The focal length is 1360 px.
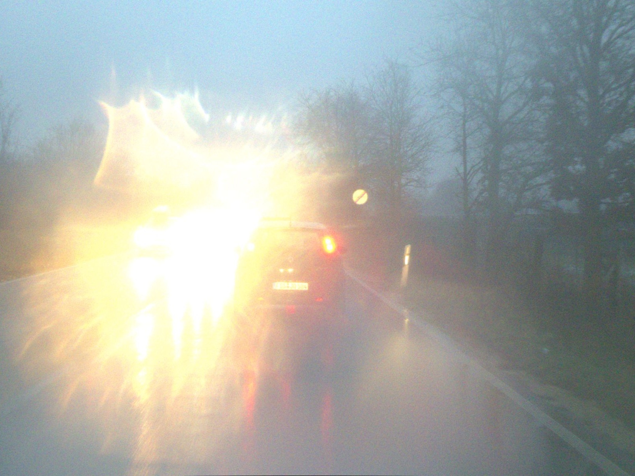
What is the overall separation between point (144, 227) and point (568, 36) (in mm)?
25530

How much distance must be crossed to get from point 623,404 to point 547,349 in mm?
3751

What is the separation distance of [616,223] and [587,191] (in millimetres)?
873

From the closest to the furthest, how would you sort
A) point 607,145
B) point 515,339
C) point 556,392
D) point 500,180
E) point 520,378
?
point 556,392, point 520,378, point 515,339, point 607,145, point 500,180

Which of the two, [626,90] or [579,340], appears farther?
[626,90]

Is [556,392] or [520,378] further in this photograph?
[520,378]

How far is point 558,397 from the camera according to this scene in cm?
1192

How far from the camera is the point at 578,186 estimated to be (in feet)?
93.9

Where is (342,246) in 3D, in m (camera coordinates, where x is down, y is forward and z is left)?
(0.12, 19.33, -0.35)

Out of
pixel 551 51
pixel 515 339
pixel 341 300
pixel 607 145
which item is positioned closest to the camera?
pixel 515 339

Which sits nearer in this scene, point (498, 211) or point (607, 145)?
point (607, 145)

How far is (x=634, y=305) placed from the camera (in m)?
28.1

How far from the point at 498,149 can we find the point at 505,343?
22.8 meters

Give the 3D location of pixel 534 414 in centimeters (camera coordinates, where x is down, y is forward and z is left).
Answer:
(138, 1073, -171)

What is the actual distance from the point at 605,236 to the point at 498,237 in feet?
34.7

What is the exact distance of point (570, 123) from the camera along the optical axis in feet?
92.8

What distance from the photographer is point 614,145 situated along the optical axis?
27.4 meters

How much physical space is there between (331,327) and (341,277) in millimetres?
727

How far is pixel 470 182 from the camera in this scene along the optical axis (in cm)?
4506

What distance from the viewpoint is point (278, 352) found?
19.2 m

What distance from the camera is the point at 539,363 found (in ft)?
45.7

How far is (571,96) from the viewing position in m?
28.0

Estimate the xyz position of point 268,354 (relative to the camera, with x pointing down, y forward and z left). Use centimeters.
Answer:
(163, 1913, 69)
